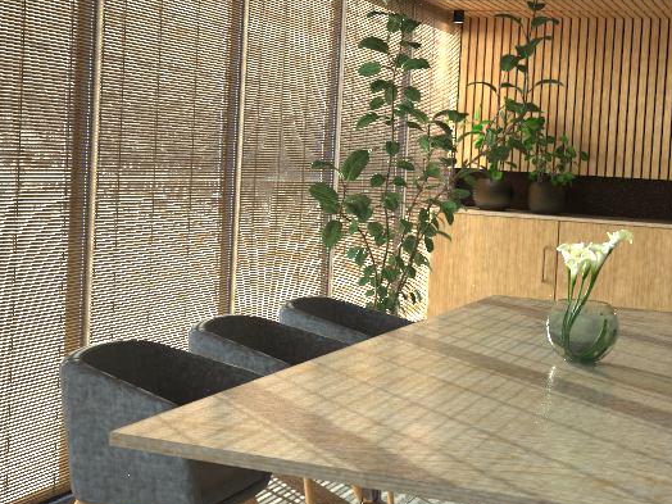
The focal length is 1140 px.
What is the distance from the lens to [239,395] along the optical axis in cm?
368

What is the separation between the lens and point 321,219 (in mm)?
8027

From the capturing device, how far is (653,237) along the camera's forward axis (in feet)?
31.2

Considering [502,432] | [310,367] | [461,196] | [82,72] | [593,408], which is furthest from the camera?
[461,196]

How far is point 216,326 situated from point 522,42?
618 centimetres

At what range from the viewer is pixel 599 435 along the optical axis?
132 inches

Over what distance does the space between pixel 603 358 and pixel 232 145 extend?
9.50 feet

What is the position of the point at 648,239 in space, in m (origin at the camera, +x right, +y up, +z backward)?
(2.64, 0.11, -9.51)

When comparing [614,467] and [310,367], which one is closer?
[614,467]

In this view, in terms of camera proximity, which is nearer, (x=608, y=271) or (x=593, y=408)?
(x=593, y=408)

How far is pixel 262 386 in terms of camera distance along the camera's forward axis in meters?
3.83

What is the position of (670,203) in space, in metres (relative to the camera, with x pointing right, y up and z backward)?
(3.04, 0.44, -10.20)

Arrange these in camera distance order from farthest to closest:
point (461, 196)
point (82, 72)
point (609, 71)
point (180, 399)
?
point (609, 71) → point (461, 196) → point (82, 72) → point (180, 399)

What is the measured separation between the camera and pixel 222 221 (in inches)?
272

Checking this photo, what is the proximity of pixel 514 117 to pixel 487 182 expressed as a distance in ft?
2.98

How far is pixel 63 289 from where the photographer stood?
17.7 ft

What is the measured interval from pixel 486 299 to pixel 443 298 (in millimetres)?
3779

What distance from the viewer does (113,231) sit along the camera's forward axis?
18.7 ft

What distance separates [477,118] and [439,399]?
6.93m

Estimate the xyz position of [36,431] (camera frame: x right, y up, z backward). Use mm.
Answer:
(-1363, -817, -5289)

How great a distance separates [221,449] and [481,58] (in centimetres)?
813

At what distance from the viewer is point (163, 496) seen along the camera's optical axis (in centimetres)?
399

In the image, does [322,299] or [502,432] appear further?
[322,299]
